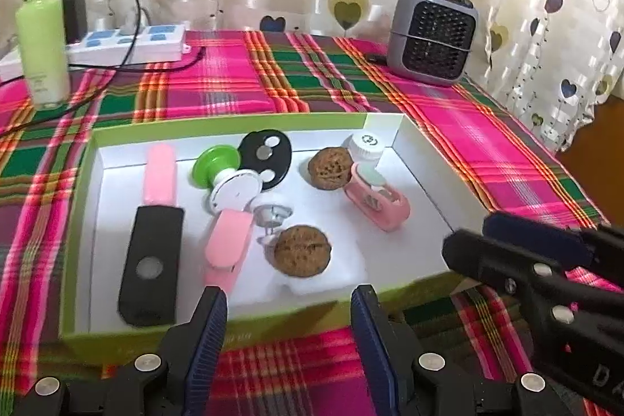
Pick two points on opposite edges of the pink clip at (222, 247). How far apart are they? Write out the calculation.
Actual span ≈ 2.0 cm
Edges: (208, 242), (245, 256)
Span in pixels = √((245 − 208)² + (256 − 242)²) = 40 px
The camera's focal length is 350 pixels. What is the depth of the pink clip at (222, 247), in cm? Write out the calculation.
Distance = focal length × actual span / span in pixels = 350 × 2.0 / 40 = 17.5 cm
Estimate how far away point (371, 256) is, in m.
0.208
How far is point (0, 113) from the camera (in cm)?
26.5
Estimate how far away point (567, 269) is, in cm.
12.0
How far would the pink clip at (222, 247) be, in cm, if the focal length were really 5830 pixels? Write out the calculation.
Distance = focal length × actual span / span in pixels = 5830 × 2.0 / 40 = 291.5 cm
